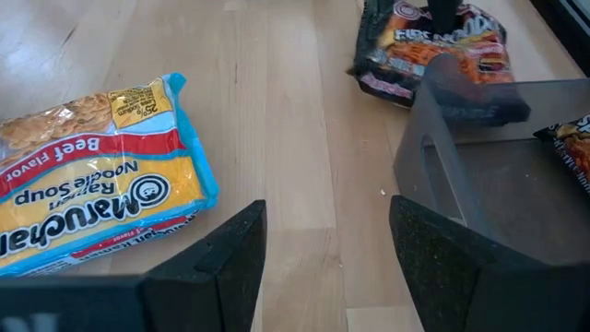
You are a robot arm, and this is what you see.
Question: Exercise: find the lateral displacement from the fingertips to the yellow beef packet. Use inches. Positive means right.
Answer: -5.4

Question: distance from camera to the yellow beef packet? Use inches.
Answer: 7.3

